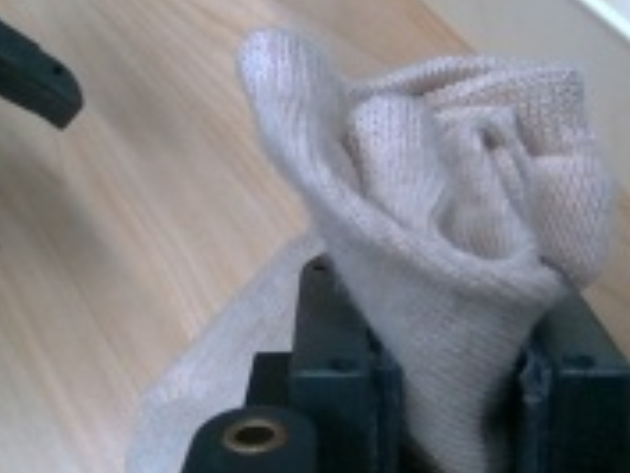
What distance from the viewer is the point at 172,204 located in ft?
0.884

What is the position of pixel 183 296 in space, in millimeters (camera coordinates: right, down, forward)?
(-42, 20, 252)

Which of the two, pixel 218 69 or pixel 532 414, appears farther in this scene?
pixel 218 69

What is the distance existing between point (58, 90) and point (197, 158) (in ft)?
0.187

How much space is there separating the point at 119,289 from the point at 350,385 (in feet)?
0.658

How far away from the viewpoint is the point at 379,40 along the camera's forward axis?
279mm

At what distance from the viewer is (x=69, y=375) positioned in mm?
250

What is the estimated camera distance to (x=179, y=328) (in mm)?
248

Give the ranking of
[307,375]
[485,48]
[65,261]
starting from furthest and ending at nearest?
1. [65,261]
2. [485,48]
3. [307,375]

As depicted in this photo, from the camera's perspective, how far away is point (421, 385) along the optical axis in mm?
79

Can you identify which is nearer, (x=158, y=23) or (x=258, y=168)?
(x=258, y=168)

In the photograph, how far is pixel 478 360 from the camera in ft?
0.253

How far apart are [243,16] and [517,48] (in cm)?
11.7

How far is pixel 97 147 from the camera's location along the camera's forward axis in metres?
0.289

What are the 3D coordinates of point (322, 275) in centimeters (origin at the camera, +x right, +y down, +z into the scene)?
(0.1, 0.5, 9.4)

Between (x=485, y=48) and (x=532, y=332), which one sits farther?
(x=485, y=48)

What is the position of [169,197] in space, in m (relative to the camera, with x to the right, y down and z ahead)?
(-0.050, -0.013, 0.271)

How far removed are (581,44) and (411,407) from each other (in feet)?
0.442

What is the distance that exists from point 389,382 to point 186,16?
257mm

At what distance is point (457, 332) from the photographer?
0.077 meters

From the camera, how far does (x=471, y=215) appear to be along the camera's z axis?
8.4 centimetres

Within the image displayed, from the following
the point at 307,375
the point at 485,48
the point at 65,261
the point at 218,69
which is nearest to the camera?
the point at 307,375
